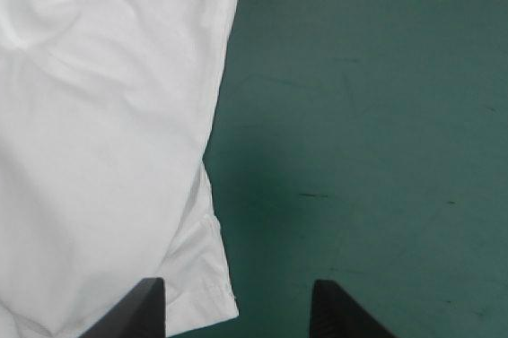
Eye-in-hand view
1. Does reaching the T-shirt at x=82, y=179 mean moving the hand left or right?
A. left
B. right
A.
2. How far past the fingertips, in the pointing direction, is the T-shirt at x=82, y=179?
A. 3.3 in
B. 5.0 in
B.
